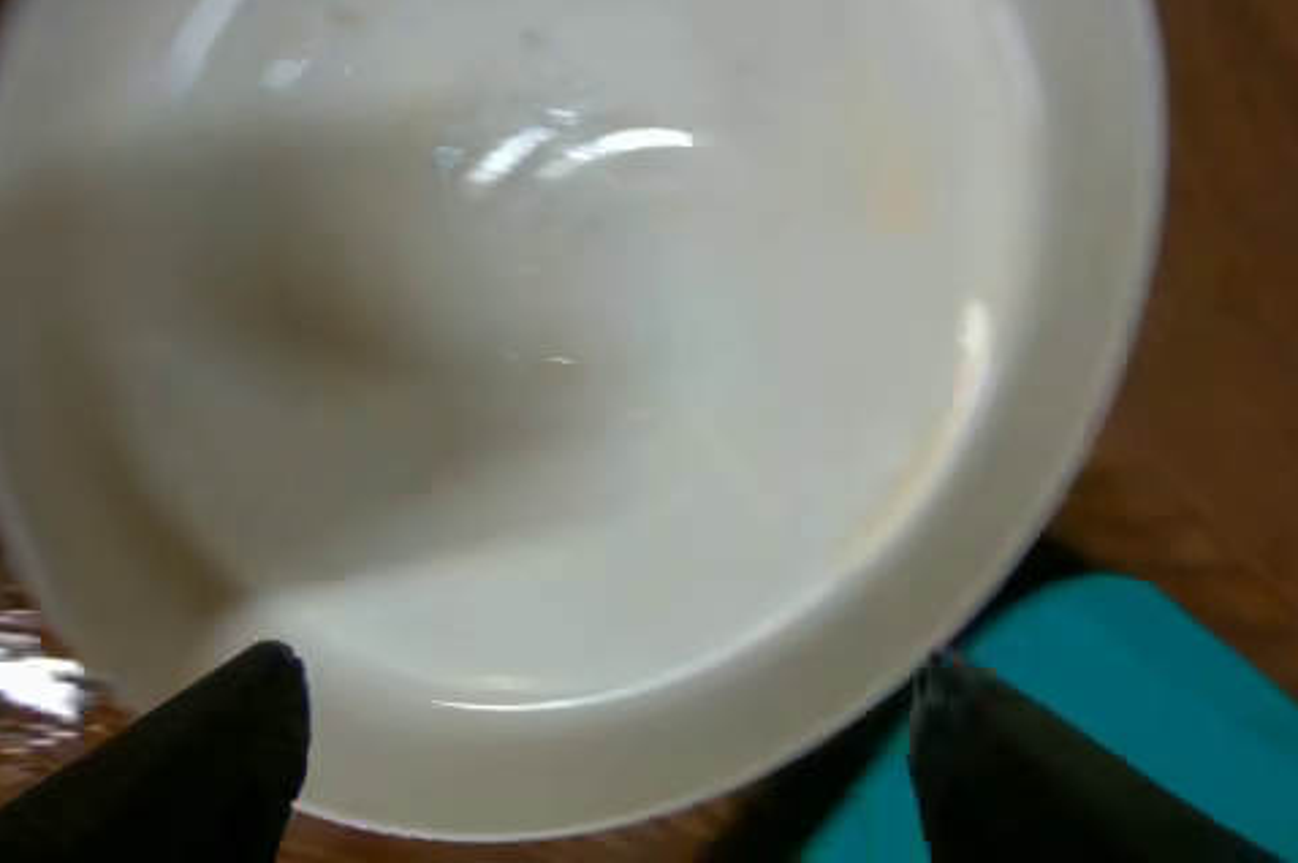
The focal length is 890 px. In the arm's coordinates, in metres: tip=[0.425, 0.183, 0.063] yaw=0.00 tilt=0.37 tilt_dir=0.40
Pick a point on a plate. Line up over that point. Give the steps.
Plate: pixel (549, 294)
Spot straight below the gripper: (473, 448)
Offset right in the image ~ 0.014 m
Offset up in the image ~ 0.027 m
Image right, in the arm's axes = (cos(yaw), sin(yaw)) = (cos(0.00), sin(0.00)) = (1.000, 0.000)
Image up, in the arm's axes = (-sin(yaw), cos(yaw)) = (0.000, 1.000)
Move = offset right * image right + offset up * image up = 0.014 * (1.000, 0.000) + 0.027 * (0.000, 1.000) = (0.014, 0.027) m
Goal = tip + move = (0.425, 0.183) + (0.014, 0.027) = (0.439, 0.210) m
Distance to move = sqrt(0.014**2 + 0.027**2) = 0.030 m
Lined up to begin with (within 0.02 m)? 0.030 >= 0.02, so no
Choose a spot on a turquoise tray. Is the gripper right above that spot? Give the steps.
Turquoise tray: pixel (1220, 728)
Spot straight below the gripper: (473, 448)
Offset right in the image ~ 0.245 m
Offset up in the image ~ -0.137 m
Image right, in the arm's axes = (cos(yaw), sin(yaw)) = (cos(0.00), sin(0.00)) = (1.000, 0.000)
Image up, in the arm's axes = (-sin(yaw), cos(yaw)) = (0.000, 1.000)
Move = offset right * image right + offset up * image up = 0.245 * (1.000, 0.000) + (-0.137) * (0.000, 1.000) = (0.245, -0.137) m
Goal = tip + move = (0.425, 0.183) + (0.245, -0.137) = (0.670, 0.046) m
Distance to move = sqrt(0.245**2 + (-0.137)**2) = 0.281 m
Lined up (within 0.02 m)? 0.281 >= 0.02, so no
